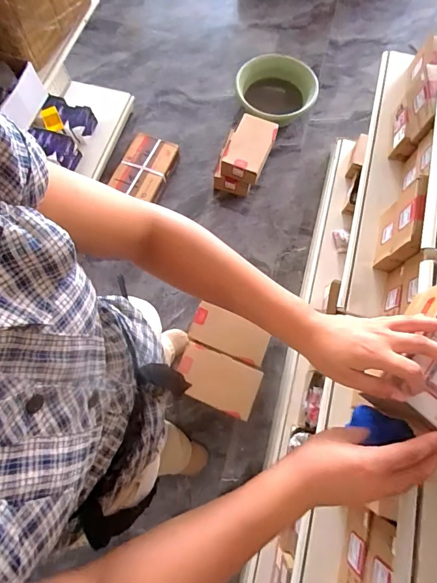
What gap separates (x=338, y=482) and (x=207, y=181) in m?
1.458

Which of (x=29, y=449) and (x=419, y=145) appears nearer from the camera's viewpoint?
(x=29, y=449)

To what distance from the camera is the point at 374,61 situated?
1.855 meters

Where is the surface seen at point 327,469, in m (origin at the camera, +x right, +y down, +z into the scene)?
(0.103, 0.166, 0.386)

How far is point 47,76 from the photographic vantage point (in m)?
1.159

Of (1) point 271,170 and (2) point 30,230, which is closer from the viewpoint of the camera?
(2) point 30,230

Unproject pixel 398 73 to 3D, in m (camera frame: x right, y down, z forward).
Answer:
(0.584, -0.708, 1.153)

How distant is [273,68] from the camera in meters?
1.642

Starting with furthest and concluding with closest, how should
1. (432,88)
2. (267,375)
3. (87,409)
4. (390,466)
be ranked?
(267,375), (432,88), (390,466), (87,409)

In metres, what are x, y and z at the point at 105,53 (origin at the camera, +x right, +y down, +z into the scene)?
(-0.597, -1.261, 1.829)

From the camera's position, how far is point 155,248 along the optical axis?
389mm

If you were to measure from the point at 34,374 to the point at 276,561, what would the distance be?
1.174 meters

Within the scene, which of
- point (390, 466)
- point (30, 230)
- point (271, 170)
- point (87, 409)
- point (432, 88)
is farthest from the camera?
point (271, 170)

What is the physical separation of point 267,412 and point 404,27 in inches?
86.67

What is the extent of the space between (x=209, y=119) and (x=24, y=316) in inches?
70.47

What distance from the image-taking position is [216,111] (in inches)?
70.62

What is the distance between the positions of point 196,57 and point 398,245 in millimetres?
1569

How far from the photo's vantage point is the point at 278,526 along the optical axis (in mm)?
393

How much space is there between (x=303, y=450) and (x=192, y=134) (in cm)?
161.4

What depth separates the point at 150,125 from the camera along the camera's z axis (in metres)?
1.720

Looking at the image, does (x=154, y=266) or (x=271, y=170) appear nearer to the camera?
(x=154, y=266)

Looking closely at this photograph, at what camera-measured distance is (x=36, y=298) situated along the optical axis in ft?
0.828

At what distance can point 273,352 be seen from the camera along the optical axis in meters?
1.479
